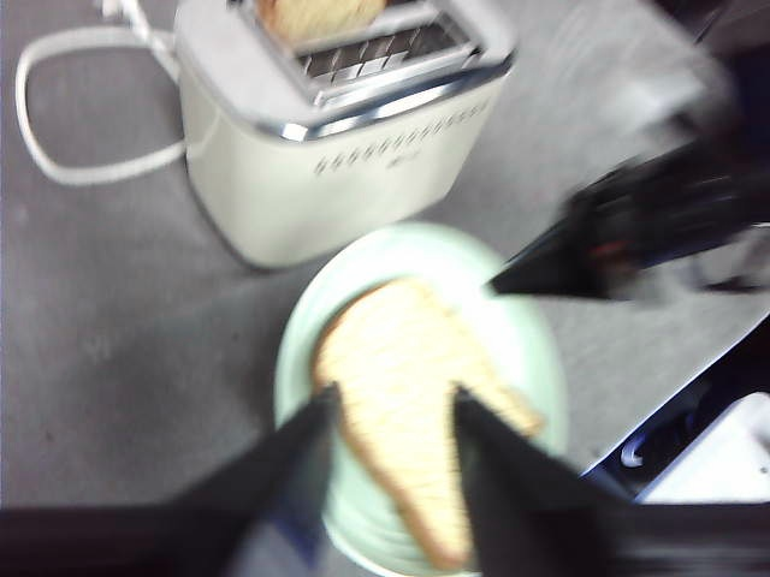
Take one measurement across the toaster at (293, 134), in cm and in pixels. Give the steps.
Physical span ≈ 24.8 cm
Edges: (184, 134), (478, 134)
Span in pixels = 478 - 184 = 294 px
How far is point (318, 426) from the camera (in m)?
0.108
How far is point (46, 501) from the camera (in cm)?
36.9
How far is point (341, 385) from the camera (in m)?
0.342
